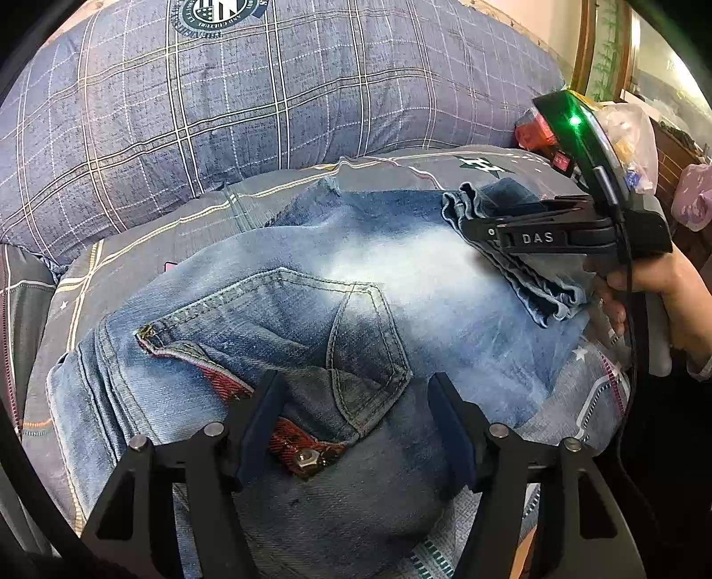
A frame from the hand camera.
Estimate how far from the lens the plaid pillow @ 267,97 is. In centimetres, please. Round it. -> The camera is 31 cm from the plaid pillow @ 267,97.
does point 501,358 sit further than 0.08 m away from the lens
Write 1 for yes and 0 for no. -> 1
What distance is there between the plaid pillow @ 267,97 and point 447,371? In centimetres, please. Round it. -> Just about 42 cm.
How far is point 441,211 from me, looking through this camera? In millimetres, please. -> It's 250 mm away.
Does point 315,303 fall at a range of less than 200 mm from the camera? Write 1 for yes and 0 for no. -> 1
